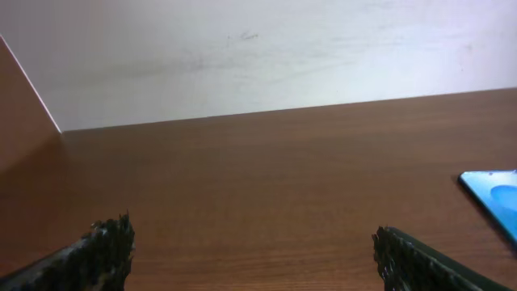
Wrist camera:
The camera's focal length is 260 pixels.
Operator: Would a 40 cm advance of the TCP along its approach vector fall short of the phone?
Robot: No
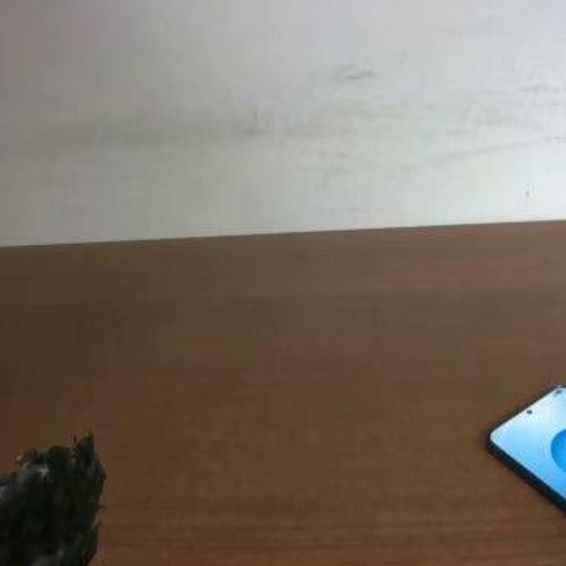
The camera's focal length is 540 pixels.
Operator: Would a 9.1 cm advance of the TCP along its approach vector fall short of the phone?
Robot: Yes
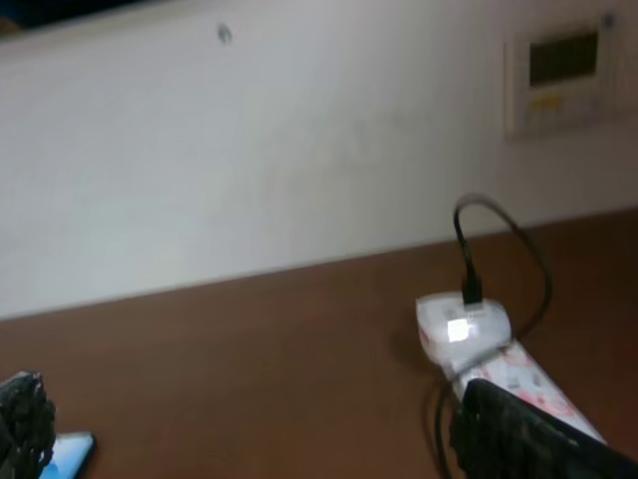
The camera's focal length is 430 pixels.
Operator: Would a 30 cm advance of the TCP along its approach vector fall short of the phone?
Robot: No
